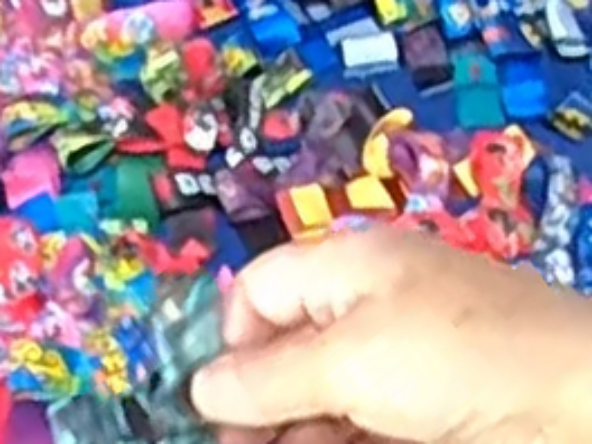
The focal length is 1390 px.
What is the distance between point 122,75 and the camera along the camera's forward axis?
2.134 feet

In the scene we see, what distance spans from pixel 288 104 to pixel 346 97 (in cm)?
2.9

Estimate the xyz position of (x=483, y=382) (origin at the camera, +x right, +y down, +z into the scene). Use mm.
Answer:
(52, 45, 382)

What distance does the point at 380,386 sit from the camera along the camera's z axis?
395 mm

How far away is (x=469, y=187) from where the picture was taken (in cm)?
60.4

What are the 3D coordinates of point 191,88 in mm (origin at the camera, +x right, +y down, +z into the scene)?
(-46, -60, 629)

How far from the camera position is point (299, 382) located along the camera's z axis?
409 mm

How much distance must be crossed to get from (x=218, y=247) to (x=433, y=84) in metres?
0.13

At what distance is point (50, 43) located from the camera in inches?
26.11

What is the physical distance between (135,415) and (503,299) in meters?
0.12

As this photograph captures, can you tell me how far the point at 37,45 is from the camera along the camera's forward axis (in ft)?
2.17

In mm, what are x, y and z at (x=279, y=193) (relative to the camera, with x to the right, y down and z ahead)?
(-7, -12, 586)

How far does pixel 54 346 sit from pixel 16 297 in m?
0.04

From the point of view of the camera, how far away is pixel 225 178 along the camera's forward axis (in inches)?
23.01

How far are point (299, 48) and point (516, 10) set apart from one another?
10.9cm

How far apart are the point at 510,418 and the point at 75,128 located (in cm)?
29.6

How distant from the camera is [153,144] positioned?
607 millimetres

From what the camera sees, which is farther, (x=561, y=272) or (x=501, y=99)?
(x=501, y=99)

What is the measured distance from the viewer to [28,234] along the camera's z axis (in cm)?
57.3
